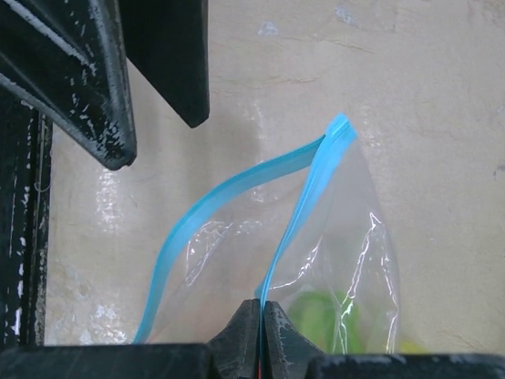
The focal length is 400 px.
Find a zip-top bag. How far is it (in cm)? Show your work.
Pixel: (324, 271)
Edges: (175, 225), (389, 237)
Size in the image = √((389 − 175)² + (237 − 225)²) = 214 px
True size ≈ 16.6 cm
Distance from the camera = focal length × true size ÷ size in the image = 400 × 16.6 ÷ 214 = 31.0 cm
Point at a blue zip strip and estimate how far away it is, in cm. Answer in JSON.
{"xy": [268, 172], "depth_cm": 31.6}
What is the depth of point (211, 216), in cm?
30.7
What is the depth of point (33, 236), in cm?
29.4
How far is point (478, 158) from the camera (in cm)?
33.1
